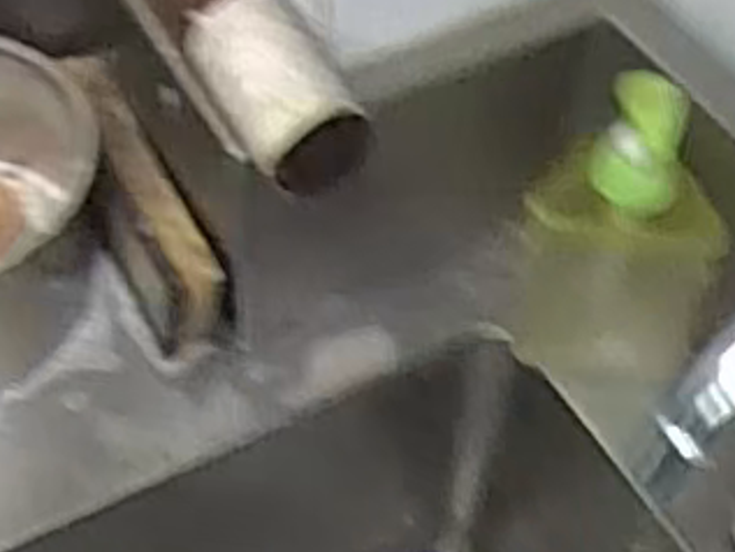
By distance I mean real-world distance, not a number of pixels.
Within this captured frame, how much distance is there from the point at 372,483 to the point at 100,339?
0.642ft

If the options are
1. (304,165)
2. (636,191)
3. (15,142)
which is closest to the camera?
(304,165)

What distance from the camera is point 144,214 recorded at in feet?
2.344

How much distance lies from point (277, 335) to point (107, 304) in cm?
9.5

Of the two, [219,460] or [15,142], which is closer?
[219,460]

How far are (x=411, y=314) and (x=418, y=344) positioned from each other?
0.061 ft

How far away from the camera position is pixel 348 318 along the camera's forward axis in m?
0.756

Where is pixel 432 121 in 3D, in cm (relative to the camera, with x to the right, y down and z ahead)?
(3.2, -7.6, 67.2)

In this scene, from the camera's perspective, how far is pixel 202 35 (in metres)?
0.622

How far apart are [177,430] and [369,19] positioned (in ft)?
0.794

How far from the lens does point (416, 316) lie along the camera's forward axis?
2.498 ft

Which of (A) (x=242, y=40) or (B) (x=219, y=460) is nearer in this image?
(A) (x=242, y=40)

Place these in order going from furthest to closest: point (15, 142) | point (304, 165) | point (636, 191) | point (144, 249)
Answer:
1. point (15, 142)
2. point (144, 249)
3. point (636, 191)
4. point (304, 165)

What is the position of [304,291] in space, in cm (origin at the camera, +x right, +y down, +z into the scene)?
(-3.4, 0.8, 74.4)

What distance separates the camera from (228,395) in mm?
717

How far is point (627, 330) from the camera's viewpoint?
0.711 metres

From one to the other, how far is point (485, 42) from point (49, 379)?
285mm

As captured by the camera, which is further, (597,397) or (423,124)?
(597,397)

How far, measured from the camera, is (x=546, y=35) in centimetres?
68.7

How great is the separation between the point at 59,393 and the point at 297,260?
0.143 m

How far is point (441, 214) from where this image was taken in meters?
0.722

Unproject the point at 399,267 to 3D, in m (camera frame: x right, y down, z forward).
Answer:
(0.017, -0.005, 0.744)

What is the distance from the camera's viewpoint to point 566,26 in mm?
691
